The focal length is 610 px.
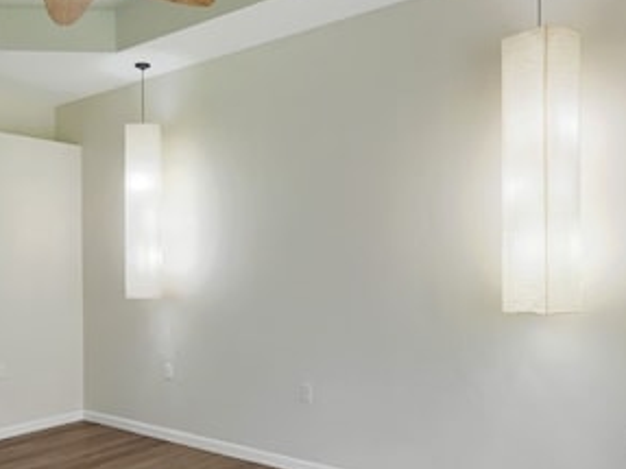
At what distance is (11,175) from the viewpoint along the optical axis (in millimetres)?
4803

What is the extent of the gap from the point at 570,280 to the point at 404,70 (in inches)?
60.0

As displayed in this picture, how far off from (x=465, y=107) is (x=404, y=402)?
1.71 meters

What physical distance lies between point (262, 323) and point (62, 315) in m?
2.07

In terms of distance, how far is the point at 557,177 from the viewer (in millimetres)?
3084

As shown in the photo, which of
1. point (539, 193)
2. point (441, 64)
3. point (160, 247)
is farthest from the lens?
point (160, 247)

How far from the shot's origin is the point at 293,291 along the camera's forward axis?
4.14 meters

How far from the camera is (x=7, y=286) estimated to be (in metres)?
4.72

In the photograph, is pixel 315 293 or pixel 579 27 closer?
pixel 579 27

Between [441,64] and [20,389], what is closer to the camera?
[441,64]

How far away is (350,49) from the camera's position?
3.98 metres

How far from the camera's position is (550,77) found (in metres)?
3.10

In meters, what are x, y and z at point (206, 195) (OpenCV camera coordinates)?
(-0.83, -0.29, 4.59)

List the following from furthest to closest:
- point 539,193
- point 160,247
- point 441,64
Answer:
point 160,247
point 441,64
point 539,193

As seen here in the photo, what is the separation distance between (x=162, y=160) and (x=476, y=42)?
95.9 inches

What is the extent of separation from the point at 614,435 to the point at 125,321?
358 cm

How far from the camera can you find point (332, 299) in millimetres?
3977

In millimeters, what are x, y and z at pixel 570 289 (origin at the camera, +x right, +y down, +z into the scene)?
(1184, 270, 3095)

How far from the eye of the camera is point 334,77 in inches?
159

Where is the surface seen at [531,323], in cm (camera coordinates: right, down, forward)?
(110, 47, 334)

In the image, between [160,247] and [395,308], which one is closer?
[395,308]

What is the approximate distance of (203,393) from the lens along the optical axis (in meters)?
4.51

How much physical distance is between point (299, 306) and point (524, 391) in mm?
1451
